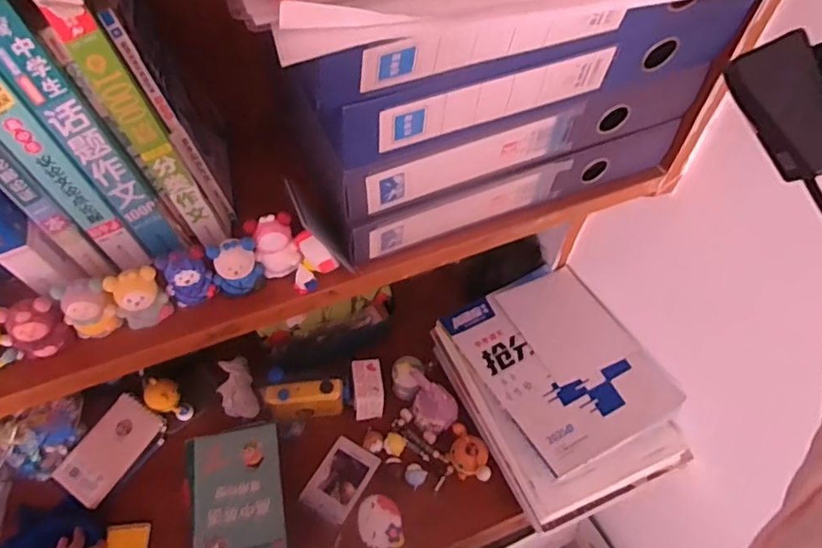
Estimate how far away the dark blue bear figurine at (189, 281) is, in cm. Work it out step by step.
Opposite edges: (175, 251), (197, 305)
True size ~ 4.7 cm
Apparent size = sqrt((197 - 175)**2 + (305 - 251)**2) = 58 px
Focal length ~ 560 px
Distance from the camera = focal length * true size / apparent size = 560 * 4.7 / 58 = 45.4 cm
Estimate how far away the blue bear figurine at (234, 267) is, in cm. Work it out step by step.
Opposite edges: (226, 240), (245, 295)
True size ~ 4.7 cm
Apparent size = sqrt((245 - 226)**2 + (295 - 240)**2) = 58 px
Distance from the camera = focal length * true size / apparent size = 560 * 4.7 / 58 = 45.4 cm
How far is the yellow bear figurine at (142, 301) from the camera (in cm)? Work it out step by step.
Opposite edges: (125, 270), (151, 326)
True size ~ 4.9 cm
Apparent size = sqrt((151 - 125)**2 + (326 - 270)**2) = 62 px
Distance from the camera = focal length * true size / apparent size = 560 * 4.9 / 62 = 44.3 cm
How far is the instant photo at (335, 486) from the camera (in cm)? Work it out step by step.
Opposite edges: (361, 446), (318, 515)
True size ~ 10.5 cm
Apparent size = sqrt((361 - 318)**2 + (515 - 446)**2) = 81 px
Distance from the camera = focal length * true size / apparent size = 560 * 10.5 / 81 = 72.6 cm
